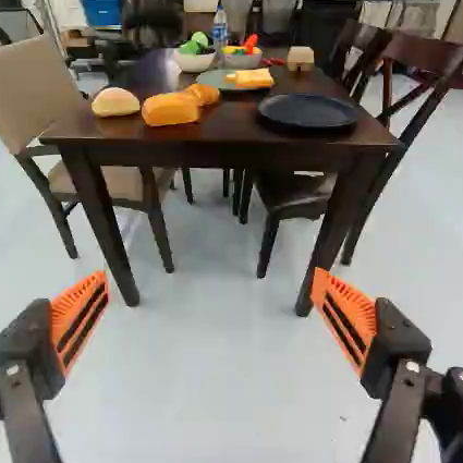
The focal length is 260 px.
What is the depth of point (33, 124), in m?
0.88
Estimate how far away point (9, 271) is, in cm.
113.2
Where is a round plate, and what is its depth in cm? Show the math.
Pixel: (305, 111)
Opposite edges: (258, 113), (356, 113)
Size in the image = 356 − 258 = 98 px
Actual size ≈ 24.4 cm
Depth = focal length × actual size / size in the image = 260 × 24.4 / 98 = 64.7 cm
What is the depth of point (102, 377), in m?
0.83
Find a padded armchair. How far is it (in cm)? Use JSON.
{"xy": [17, 83], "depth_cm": 82.6}
